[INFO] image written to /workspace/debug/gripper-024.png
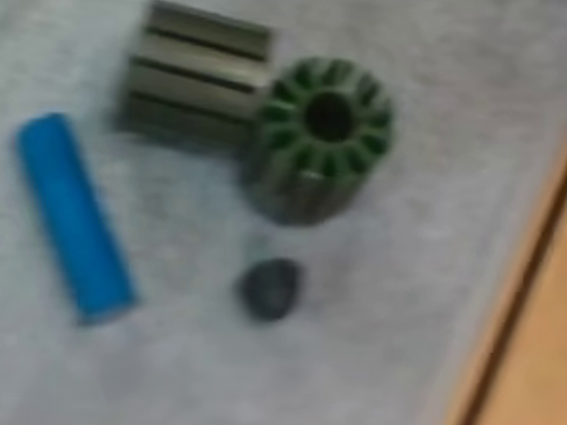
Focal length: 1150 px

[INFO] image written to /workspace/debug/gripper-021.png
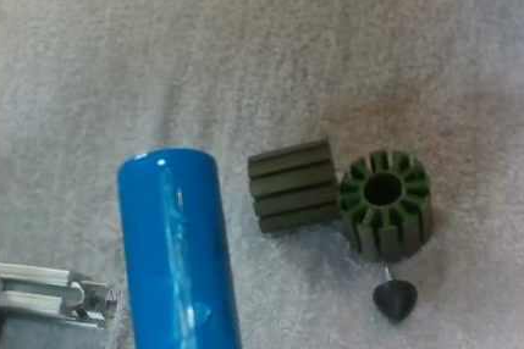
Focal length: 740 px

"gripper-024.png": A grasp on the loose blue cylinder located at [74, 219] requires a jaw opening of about 2cm.
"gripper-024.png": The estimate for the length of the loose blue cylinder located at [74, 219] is 6cm.
